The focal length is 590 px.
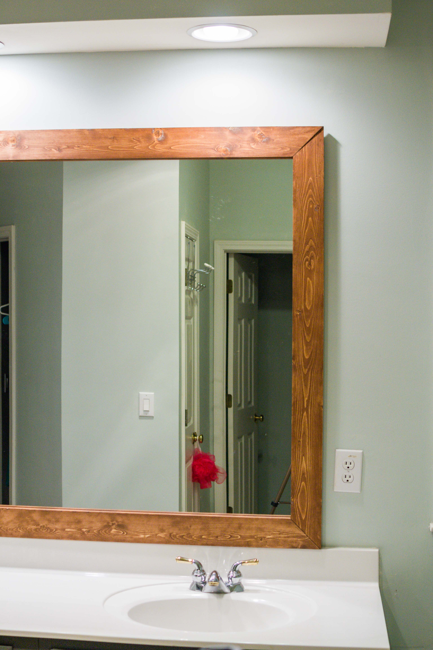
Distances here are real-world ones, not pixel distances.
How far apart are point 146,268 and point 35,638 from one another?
3.05ft

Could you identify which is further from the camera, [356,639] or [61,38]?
[61,38]

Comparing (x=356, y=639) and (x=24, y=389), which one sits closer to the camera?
(x=356, y=639)

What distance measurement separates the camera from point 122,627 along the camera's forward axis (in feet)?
4.29

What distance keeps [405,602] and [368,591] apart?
142 millimetres

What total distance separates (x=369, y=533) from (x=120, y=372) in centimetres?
80

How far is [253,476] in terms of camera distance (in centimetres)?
159

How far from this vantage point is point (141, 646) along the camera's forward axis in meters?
1.29

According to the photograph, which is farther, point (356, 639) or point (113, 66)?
point (113, 66)

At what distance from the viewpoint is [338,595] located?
1496mm

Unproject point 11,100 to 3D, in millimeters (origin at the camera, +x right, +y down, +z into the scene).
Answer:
(-587, -642, 1691)

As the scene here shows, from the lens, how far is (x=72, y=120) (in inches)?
65.6

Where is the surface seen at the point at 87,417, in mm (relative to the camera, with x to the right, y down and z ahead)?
(-357, 255, 1633)

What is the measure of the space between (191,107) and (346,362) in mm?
815

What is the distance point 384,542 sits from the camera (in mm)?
1587

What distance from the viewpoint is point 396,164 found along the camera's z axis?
1.57 meters

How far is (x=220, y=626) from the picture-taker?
4.78 ft

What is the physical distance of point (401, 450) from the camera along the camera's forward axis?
5.19ft

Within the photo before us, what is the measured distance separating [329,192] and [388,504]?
33.5 inches

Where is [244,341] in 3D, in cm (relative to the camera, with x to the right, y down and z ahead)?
(7, 5, 158)

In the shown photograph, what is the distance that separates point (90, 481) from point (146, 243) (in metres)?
0.68
